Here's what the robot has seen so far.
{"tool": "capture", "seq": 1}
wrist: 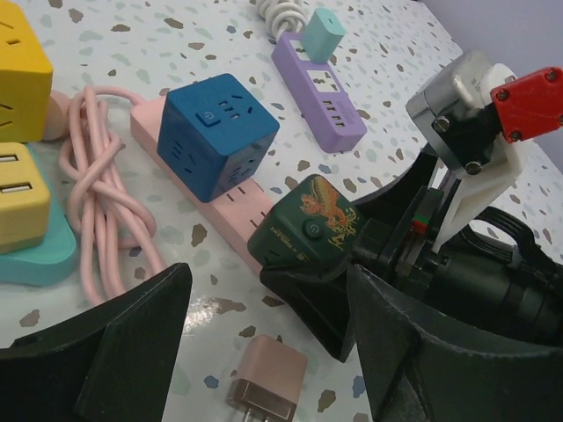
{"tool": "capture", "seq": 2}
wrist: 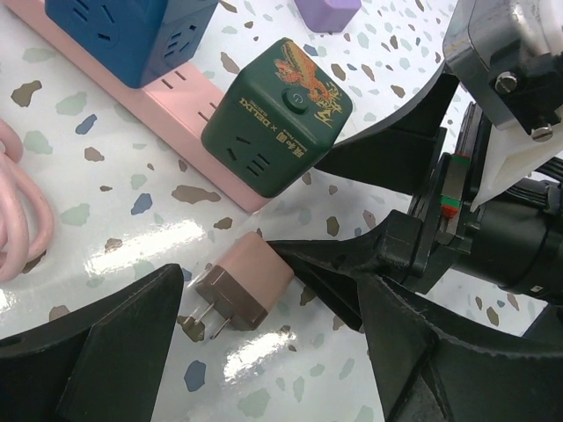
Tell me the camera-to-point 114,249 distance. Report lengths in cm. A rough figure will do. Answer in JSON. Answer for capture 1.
{"value_cm": 23}
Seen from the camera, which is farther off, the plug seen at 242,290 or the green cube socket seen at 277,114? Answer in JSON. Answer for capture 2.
{"value": "plug"}
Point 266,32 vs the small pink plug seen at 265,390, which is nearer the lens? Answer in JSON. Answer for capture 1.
{"value": "small pink plug seen at 265,390"}
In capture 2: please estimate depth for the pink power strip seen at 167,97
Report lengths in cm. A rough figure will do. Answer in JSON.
{"value_cm": 20}
